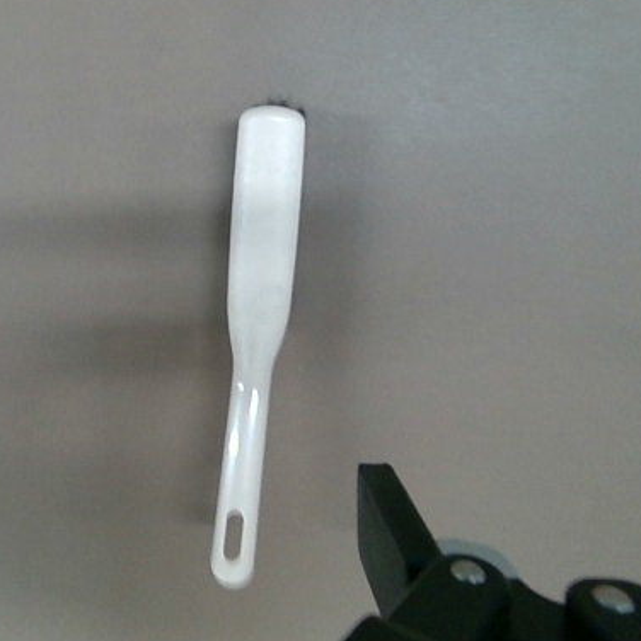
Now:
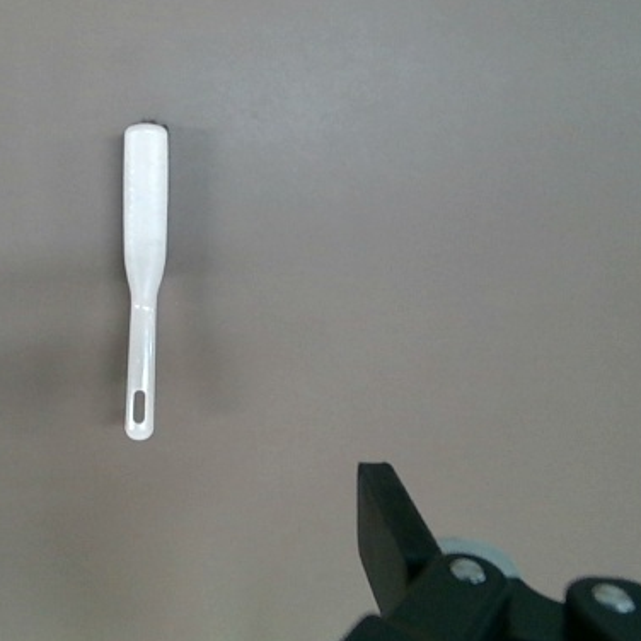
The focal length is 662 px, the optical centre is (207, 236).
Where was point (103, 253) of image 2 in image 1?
[199, 290]
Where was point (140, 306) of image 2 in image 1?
[246, 385]
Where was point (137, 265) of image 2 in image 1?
[245, 321]
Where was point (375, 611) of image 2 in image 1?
on the gripper
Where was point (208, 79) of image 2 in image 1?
[372, 40]
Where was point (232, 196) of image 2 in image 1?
[396, 221]
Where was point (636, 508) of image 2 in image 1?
out of view
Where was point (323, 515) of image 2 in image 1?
out of view
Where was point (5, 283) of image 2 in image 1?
[66, 321]
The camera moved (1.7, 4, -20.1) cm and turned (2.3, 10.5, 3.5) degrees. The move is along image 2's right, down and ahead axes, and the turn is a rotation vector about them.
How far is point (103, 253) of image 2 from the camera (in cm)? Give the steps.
In image 1: (199, 290)
Lens distortion: small
Without the rotation = (199, 290) rotated by (-2.3, -10.5, -3.5) degrees = (80, 322)
Disparity in y = 322 - 253 = 69 px
Pixels from centre = 322 - 236 = 86 px
Depth = (focal length * move down - pixels from centre * move ahead) / disparity = (662 * 4 - 86 * (-20.1)) / 69 = (2648 - (-1728.6)) / 69 = 4376.6 / 69 = 63.4 cm
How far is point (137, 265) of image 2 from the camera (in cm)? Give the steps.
In image 1: (245, 321)
Lens distortion: small
Without the rotation = (245, 321) rotated by (-2.3, -10.5, -3.5) degrees = (129, 350)
Disparity in y = 350 - 265 = 85 px
Pixels from centre = 350 - 236 = 114 px
Depth = (focal length * move down - pixels from centre * move ahead) / disparity = (662 * 4 - 114 * (-20.1)) / 85 = (2648 - (-2291.4)) / 85 = 4939.4 / 85 = 58.1 cm
